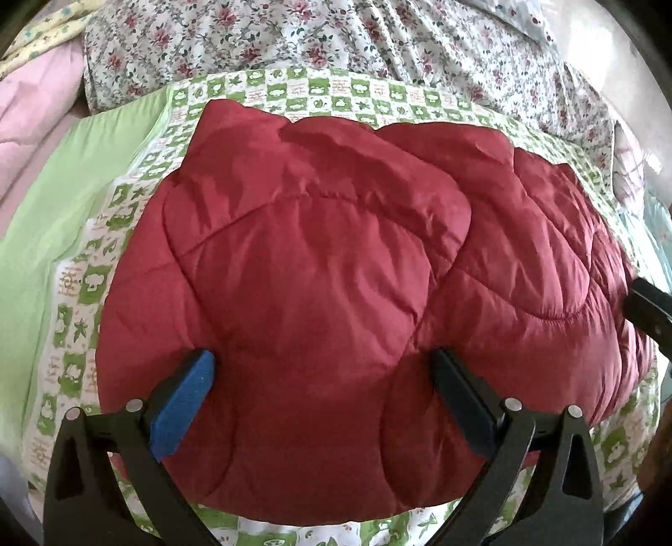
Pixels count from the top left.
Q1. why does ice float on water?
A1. Ice is less dense than liquid water because water expands as it freezes.

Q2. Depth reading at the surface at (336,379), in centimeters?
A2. 9.3

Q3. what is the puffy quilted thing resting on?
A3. It's lying on a green and white checked cloth.

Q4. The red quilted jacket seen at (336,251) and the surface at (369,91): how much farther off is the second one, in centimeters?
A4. 29.0

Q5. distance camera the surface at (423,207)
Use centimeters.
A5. 12.3

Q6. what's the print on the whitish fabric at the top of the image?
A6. small reddish flowers with leaves

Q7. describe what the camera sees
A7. Two black grippers reach over a puffy dark red quilted item lying on patterned bedding, with more fabrics around it.

